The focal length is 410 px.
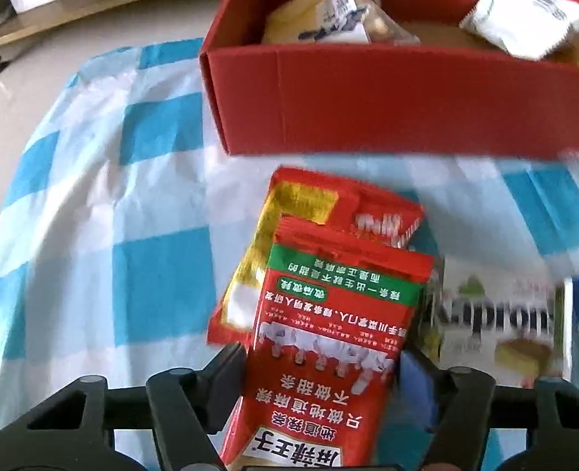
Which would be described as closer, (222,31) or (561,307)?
(561,307)

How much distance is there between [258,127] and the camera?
206 millimetres

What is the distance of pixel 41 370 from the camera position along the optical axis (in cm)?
16.9

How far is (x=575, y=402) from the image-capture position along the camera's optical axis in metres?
0.071

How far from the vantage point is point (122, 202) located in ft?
0.708

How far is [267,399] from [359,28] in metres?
0.188

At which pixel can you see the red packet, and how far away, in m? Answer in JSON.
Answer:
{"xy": [334, 342], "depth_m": 0.132}

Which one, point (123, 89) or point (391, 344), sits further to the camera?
point (123, 89)

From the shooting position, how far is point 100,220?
0.211 metres

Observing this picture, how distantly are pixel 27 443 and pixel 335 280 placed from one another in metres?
0.103

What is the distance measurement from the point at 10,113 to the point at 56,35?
0.282 metres

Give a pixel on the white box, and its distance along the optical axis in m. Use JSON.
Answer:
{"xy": [493, 321], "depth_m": 0.148}

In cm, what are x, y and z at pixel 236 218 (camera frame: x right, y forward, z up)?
(-2.7, 20.5, 0.8)

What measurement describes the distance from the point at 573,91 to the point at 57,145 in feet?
1.047

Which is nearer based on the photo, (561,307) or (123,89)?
(561,307)

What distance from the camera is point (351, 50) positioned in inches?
6.57

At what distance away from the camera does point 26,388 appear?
6.43 inches

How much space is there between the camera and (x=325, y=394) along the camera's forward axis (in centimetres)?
13.1

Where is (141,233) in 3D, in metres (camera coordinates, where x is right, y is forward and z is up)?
(-0.077, 0.205, 0.002)

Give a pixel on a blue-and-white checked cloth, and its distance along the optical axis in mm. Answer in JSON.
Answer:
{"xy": [115, 173], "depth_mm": 227}
